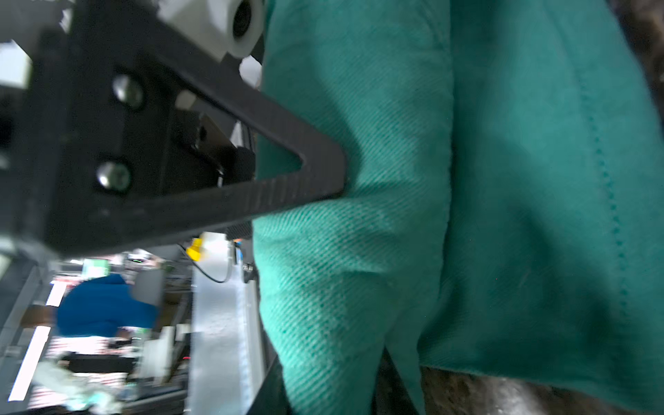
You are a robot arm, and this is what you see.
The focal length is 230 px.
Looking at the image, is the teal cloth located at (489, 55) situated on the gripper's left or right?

Right.

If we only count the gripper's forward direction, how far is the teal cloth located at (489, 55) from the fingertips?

2.6 cm.

